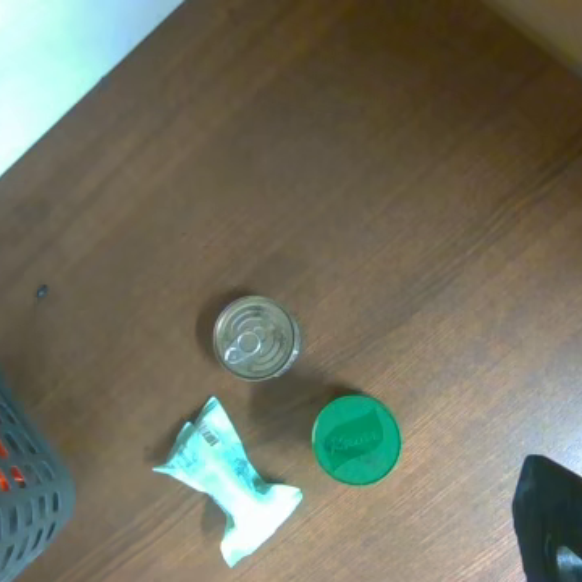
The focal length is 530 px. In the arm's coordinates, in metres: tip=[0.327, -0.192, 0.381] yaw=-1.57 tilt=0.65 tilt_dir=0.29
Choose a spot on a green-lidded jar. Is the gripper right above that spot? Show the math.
Green-lidded jar: pixel (356, 435)
Where the gripper would land: (340, 413)
Error right in the picture ≈ 0.011 m
Error up in the picture ≈ -0.016 m
Picture right, in the arm's axes = (cos(yaw), sin(yaw)) = (cos(-1.57), sin(-1.57)) = (0.001, -1.000)
Picture up, in the arm's axes = (-sin(yaw), cos(yaw)) = (1.000, 0.001)
Move = error right × picture right + error up × picture up = 0.011 × (0.001, -1.000) + (-0.016) × (1.000, 0.001) = (-0.016, -0.011) m
Target = tip + move = (0.327, -0.192) + (-0.016, -0.011) = (0.311, -0.203) m
Length of the move = √((-0.016)² + (-0.011)²) = 0.019 m
Lined up (within 0.02 m)? 0.019 < 0.02, so yes
